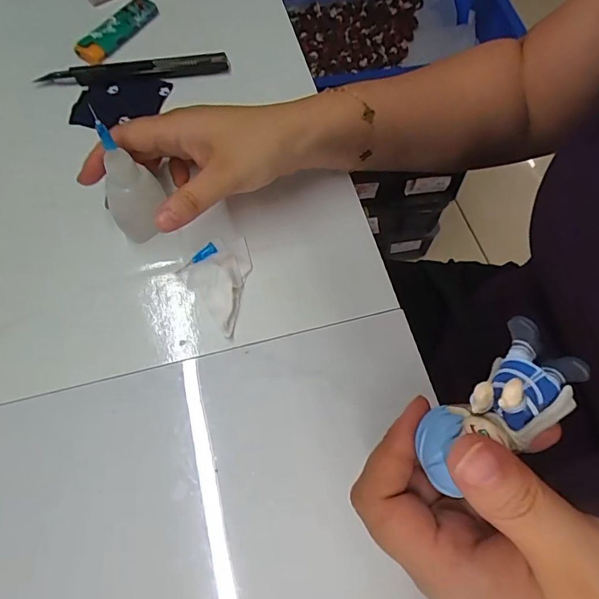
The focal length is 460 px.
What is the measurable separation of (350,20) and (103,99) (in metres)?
0.85

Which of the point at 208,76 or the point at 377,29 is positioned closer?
the point at 208,76

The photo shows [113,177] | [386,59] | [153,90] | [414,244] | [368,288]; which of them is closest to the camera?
[113,177]

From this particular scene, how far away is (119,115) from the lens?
1.138ft

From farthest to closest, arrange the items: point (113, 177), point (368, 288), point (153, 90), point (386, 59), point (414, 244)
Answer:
point (414, 244), point (386, 59), point (153, 90), point (368, 288), point (113, 177)

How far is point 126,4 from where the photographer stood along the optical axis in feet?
1.30

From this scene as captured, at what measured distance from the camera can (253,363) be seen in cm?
27.7

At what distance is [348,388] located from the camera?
0.27 m

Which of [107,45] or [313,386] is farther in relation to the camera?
[107,45]

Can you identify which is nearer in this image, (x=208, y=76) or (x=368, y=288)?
(x=368, y=288)

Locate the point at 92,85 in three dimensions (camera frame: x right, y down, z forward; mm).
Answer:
(-161, -167, 359)

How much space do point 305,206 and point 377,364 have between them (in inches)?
4.94

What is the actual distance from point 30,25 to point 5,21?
1.9cm

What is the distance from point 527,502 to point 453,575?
3.2 cm

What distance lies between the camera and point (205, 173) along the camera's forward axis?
10.31 inches

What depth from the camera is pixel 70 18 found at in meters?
0.39

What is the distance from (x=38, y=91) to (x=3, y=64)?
44 mm

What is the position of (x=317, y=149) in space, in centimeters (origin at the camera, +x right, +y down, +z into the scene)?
(1.1, -9.3, 28.5)

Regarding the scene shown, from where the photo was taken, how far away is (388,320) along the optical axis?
0.29 m

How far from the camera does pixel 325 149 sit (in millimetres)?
289

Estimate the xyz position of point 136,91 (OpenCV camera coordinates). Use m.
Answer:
(-0.127, -0.161, 0.357)

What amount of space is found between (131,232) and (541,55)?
29.5 cm

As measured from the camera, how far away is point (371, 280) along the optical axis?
30.5 cm
